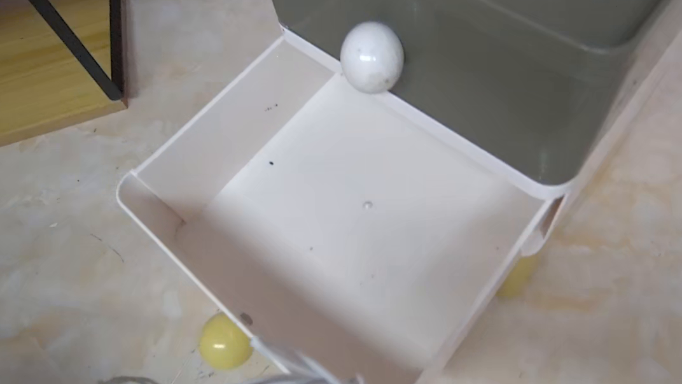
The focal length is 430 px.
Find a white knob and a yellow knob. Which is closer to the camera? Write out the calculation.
White knob: at (370, 55), depth ≈ 18.9 cm
Yellow knob: at (226, 349), depth ≈ 22.2 cm
Compare the depths: 18.9 < 22.2
Closer: white knob
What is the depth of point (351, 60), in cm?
19.3
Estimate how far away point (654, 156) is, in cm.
38.2
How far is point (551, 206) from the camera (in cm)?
23.5
